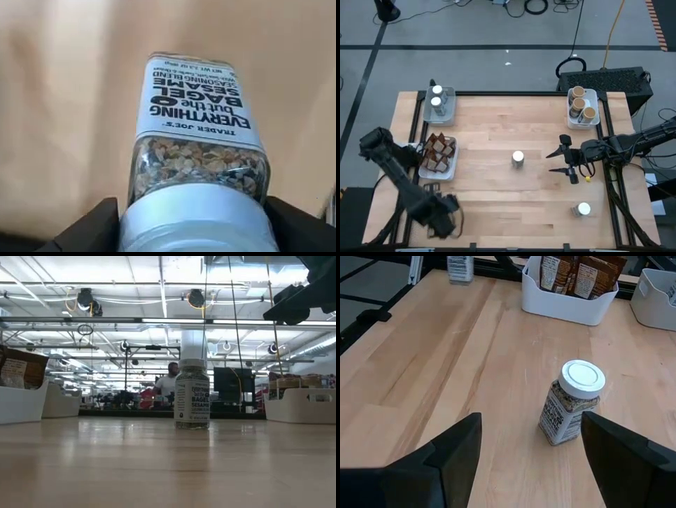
### how much do i slide the jaws over and up or down so they're lined up on the white-lidded spice jar @ x=196, y=145
Answer in cm. Return JSON. Count right and down as positive.
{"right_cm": 0.1, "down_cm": -2.6}

